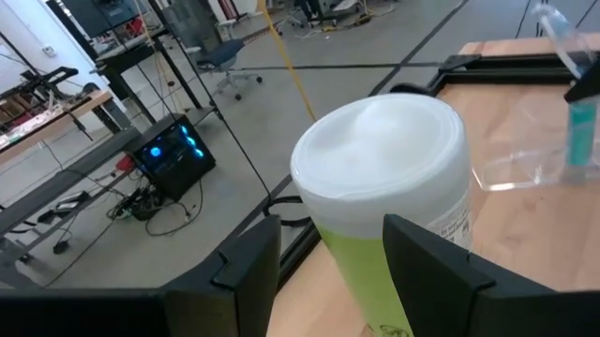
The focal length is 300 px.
In end-effector terms, how much left/right and up/down until the tool tip points at the tall white canister near (380,155)? Reply in plain English. Answer: 0.032 metres right and 0.007 metres up, roughly.
How far forward is the tall white canister near (380,155), measured from the fingertips along where the gripper points? Reply in plain English. Answer: Approx. 0.064 metres.
